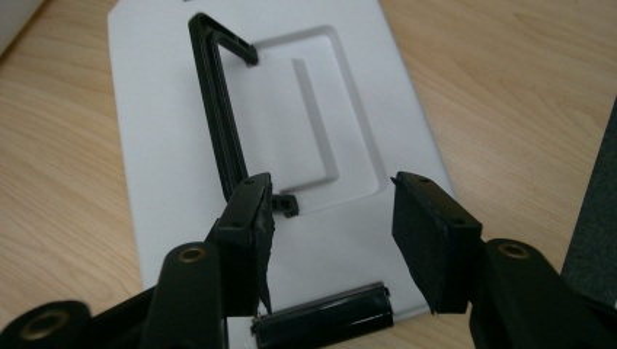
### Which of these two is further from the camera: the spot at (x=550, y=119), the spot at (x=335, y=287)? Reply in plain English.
Out of the spot at (x=550, y=119) and the spot at (x=335, y=287), the one further from the camera is the spot at (x=550, y=119).

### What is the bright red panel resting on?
The panel is white, not red, and it rests on a light wood-grain surface.

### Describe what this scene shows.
A white plastic panel with a raised and recessed shape in its middle lies on a light wood-grain surface. A black handle is on the panel, and a glossy black bar is at its near edge. The black jaws of a gripper reach in from the bottom of the view.

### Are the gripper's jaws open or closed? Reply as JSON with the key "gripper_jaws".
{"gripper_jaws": "open"}

